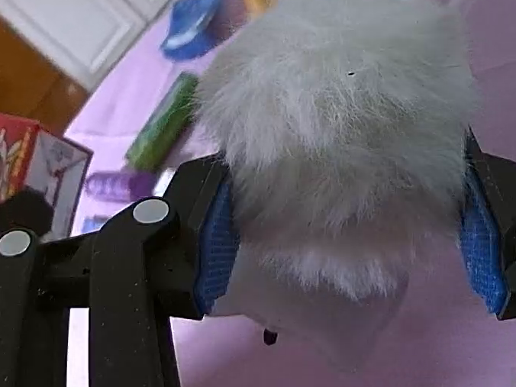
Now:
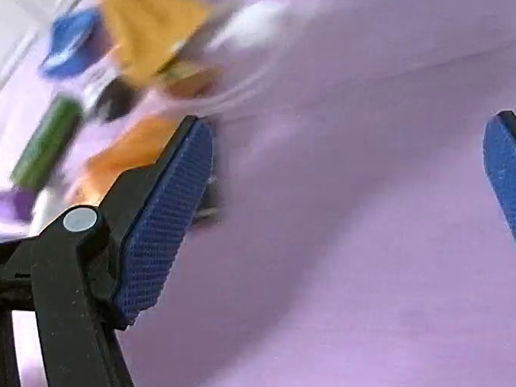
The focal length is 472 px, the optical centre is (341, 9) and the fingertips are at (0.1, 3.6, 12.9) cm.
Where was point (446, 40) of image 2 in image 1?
out of view
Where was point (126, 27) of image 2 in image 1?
[261, 5]
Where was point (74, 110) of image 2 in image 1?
[198, 89]
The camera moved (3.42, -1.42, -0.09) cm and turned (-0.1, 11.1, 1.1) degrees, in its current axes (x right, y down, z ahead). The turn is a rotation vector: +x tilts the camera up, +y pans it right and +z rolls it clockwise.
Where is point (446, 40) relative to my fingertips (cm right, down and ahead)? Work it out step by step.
Same point in image 1: out of view, so can't triangulate
Depth ≈ 19.6 cm
Right of the camera = (x − centre x) × depth ÷ focal length = (446 − 341) × 19.6 ÷ 472 = 4.4 cm
Down from the camera = (y − centre y) × depth ÷ focal length = (40 − 9) × 19.6 ÷ 472 = 1.3 cm
From the fingertips = (right, down, depth) − fingertips = (4.4, 1.3, 19.6) − (0.1, 3.6, 12.9) = (4.3, -2.3, 6.7) cm
Between the fingers? no
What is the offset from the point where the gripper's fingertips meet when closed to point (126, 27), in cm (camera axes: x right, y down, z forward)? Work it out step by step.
Same point in image 1: (261, 5)
Lens distortion: too large to triangulate
Depth ≈ 28.5 cm
Right of the camera ≈ -14.0 cm
Down from the camera ≈ 1.2 cm
From the fingertips = (right, down, depth) − fingertips = (-14.0, 1.2, 28.5) − (0.1, 3.6, 12.9) = (-14.1, -2.4, 15.6) cm
Between the fingers? no
